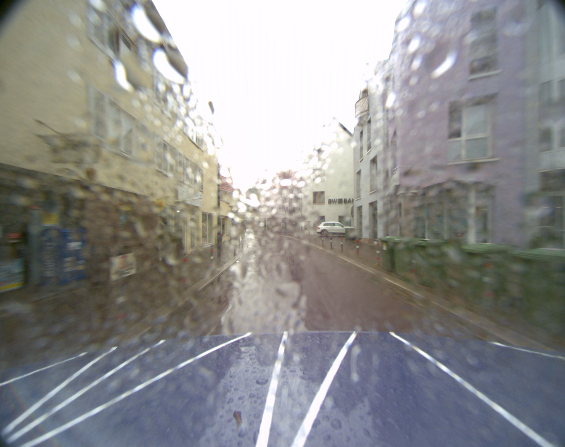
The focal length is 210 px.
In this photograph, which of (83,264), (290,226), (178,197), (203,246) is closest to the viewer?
(83,264)

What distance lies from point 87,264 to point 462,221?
11.9 m

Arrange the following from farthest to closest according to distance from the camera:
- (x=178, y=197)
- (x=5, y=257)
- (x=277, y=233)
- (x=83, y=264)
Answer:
(x=277, y=233), (x=178, y=197), (x=83, y=264), (x=5, y=257)

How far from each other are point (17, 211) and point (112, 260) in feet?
6.02

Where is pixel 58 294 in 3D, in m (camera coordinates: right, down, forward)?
(-4.82, 1.53, 4.52)

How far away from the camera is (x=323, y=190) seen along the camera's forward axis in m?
27.7

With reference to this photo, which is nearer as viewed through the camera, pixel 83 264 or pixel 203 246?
pixel 83 264

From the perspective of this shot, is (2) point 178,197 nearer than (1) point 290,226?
Yes

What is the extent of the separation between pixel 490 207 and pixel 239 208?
25752 mm

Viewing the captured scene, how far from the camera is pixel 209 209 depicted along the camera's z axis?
573 inches

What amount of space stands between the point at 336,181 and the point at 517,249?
855 inches

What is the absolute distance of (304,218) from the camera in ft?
92.5

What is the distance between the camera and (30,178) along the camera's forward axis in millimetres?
4216

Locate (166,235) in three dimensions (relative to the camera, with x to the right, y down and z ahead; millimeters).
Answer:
(-4582, 465, 8260)

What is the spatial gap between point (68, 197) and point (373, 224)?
47.4 ft

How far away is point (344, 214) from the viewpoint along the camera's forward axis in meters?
26.9

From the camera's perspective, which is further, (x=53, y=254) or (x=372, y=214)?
(x=372, y=214)

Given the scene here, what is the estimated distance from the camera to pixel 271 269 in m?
7.84

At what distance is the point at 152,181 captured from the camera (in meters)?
8.07

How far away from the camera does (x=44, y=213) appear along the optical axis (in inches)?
188

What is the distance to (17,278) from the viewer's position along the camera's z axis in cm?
424

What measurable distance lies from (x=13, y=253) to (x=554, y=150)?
1423 centimetres

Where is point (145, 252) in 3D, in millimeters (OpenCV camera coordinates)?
(-5006, 1071, 7657)
